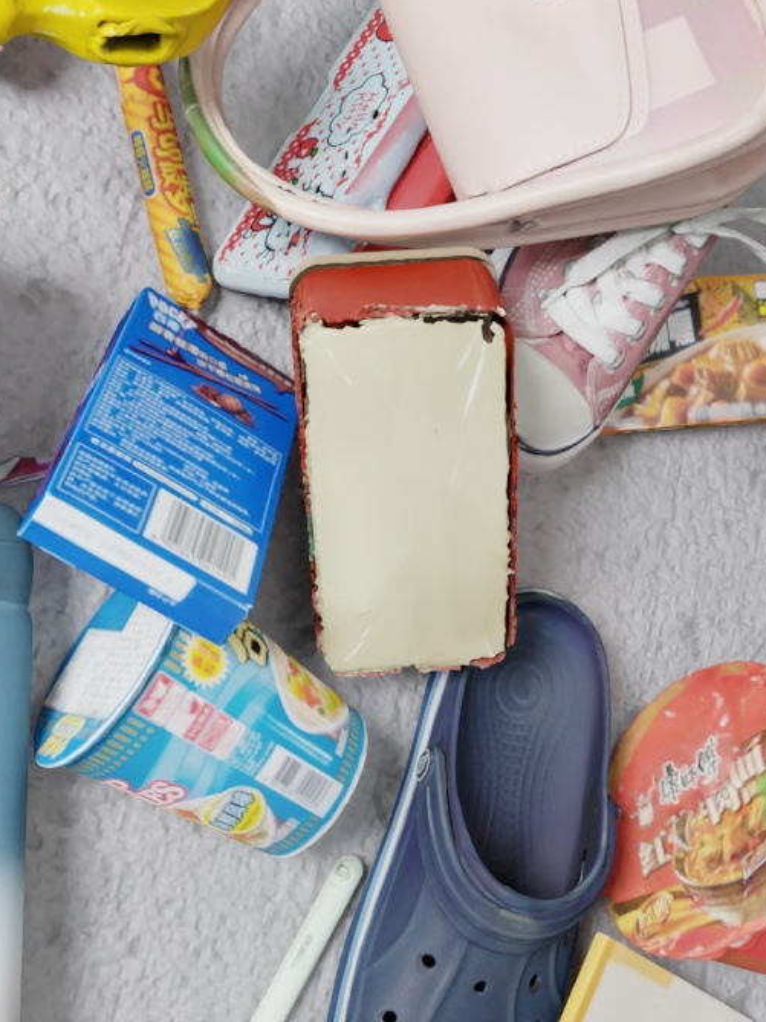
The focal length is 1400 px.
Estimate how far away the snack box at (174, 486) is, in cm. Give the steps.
Edge pixels: (238, 344), (115, 591)
True span ≈ 11.0 cm
Span in pixels = √((238 - 115)² + (591 - 344)²) = 276 px
Depth = focal length × true span / span in pixels = 1400 × 11.0 / 276 = 55.8 cm
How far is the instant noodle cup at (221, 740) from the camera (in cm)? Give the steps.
Edge pixels: (63, 662), (360, 776)
True span ≈ 12.9 cm
Span in pixels = √((360 - 63)² + (776 - 662)²) = 318 px
Depth = focal length × true span / span in pixels = 1400 × 12.9 / 318 = 56.8 cm
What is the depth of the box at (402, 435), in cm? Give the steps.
Edge pixels: (396, 251), (423, 673)
True span ≈ 17.0 cm
Span in pixels = √((423 - 396)² + (673 - 251)²) = 423 px
Depth = focal length × true span / span in pixels = 1400 × 17.0 / 423 = 56.3 cm
